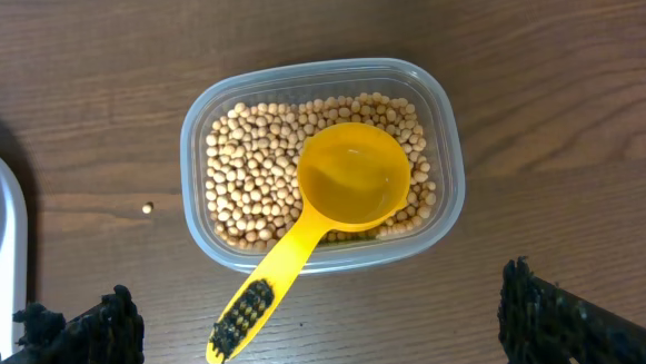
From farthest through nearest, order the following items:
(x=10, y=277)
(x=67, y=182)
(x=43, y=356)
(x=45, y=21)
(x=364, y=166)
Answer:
(x=45, y=21) > (x=67, y=182) > (x=10, y=277) > (x=364, y=166) > (x=43, y=356)

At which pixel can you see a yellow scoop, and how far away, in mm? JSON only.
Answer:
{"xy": [345, 180], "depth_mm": 218}

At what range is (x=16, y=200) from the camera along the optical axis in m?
0.26

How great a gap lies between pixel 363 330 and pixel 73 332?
0.730 feet

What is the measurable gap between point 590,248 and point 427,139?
0.16 metres

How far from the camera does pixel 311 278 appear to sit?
0.27 metres

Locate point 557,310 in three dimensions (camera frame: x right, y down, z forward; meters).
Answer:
(0.048, 0.026, 0.076)

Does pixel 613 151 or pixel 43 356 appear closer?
pixel 43 356

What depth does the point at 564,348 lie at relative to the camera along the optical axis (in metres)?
0.07

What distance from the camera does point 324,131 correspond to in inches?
8.67

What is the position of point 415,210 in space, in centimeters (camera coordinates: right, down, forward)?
(5.6, 1.8, 22.4)

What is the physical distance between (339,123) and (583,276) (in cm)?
21.0

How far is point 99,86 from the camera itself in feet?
0.95

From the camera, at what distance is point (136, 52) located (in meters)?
0.29

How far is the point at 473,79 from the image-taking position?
0.29 m

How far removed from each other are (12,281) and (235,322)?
7.39 inches

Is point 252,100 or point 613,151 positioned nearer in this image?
point 252,100

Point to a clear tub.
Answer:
[445, 154]

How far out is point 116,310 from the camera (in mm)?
82
